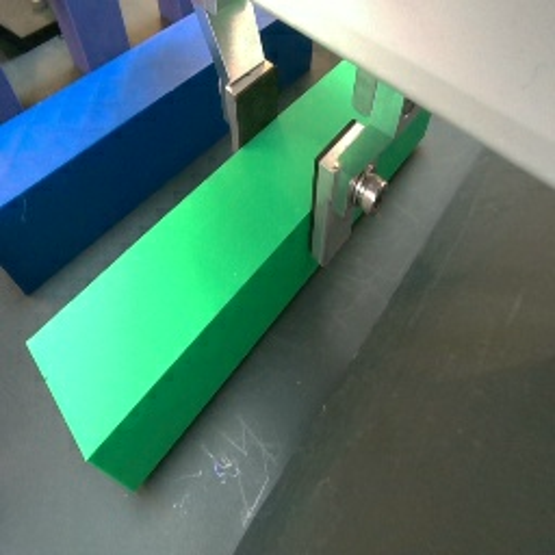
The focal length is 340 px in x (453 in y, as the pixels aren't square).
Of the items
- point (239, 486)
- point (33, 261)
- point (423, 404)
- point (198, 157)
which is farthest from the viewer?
point (198, 157)

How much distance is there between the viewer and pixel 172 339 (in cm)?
11.1

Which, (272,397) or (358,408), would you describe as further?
(272,397)

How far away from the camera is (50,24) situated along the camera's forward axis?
243 millimetres

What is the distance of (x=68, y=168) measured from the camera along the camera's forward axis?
141 mm

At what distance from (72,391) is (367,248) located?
0.133m

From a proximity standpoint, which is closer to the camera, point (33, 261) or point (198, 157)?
point (33, 261)

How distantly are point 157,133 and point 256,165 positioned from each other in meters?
0.057

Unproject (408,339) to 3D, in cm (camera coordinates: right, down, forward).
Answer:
(5.0, 1.7, 12.2)

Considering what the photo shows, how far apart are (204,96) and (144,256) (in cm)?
8.5

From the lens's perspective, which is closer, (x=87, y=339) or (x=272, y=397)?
(x=87, y=339)

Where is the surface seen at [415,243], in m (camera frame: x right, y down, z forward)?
(0.073, -0.013, 0.171)

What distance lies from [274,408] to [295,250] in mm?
49

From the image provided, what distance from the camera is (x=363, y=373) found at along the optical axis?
0.124 metres

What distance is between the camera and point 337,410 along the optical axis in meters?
0.120

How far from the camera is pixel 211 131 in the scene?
0.193m

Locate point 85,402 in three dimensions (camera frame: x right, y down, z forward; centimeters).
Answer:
(-5.6, 2.8, 10.2)

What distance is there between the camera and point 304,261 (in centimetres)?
14.8

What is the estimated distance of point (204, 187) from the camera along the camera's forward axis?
0.138m

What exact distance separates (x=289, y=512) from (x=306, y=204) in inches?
3.24

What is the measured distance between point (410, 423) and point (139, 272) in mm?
97

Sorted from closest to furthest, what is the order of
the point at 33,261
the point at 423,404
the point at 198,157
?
the point at 423,404 < the point at 33,261 < the point at 198,157

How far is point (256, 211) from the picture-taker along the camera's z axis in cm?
13.3
